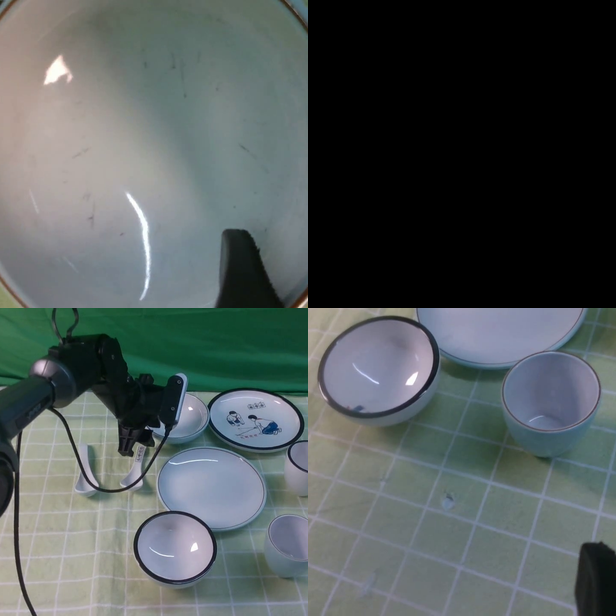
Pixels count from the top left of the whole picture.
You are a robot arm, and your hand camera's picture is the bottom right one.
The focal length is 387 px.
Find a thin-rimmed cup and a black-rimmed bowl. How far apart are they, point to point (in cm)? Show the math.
Thin-rimmed cup: at (552, 402), depth ≈ 34.9 cm
Black-rimmed bowl: at (378, 372), depth ≈ 38.4 cm
Difference in the image plane ≈ 16.9 cm
Depth difference = 38.4 - 34.9 = 3.5 cm
Distance = √(difference in the image plane² + depth difference²) = √(16.9² + 3.5²) = 17.3 cm
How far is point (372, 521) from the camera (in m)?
0.350
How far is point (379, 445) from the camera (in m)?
0.380
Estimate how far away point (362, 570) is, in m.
0.334
